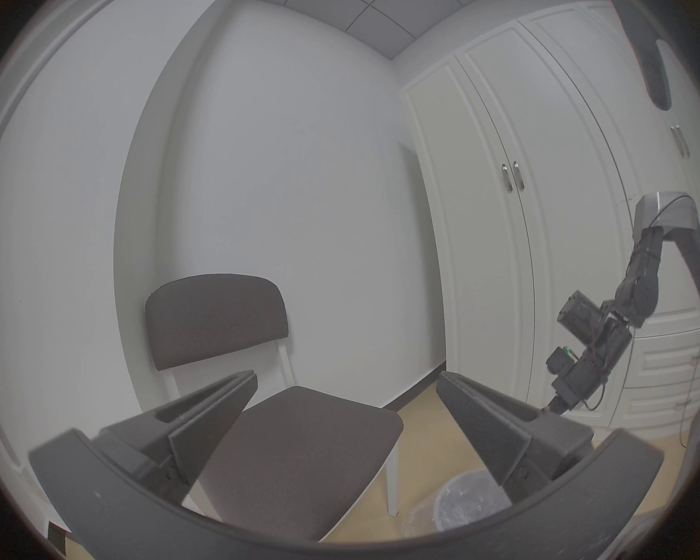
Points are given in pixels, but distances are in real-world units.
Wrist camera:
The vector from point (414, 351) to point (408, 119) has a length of 128.5 cm.
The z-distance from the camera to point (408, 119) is 85.3 cm.
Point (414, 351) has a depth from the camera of 107.5 cm.
